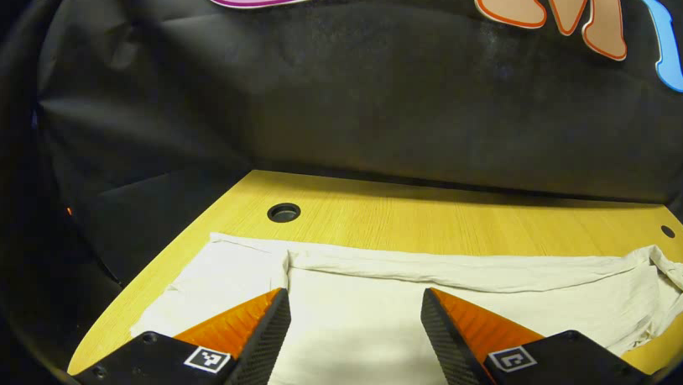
How long would a straight line from the point at (199, 336) to the point at (274, 303) be (m)?
0.047 metres
camera to the point at (214, 350) distance pls
In m, please.
0.076 metres
Please report the distance between the lens and the point at (449, 309). In m, please.
0.109 metres
Please tell me the depth of the point at (228, 356) as seen from the camera. In m, please.
0.069 metres
Straight-line distance, the point at (194, 340) to the point at (449, 309) (m)?
0.114 metres
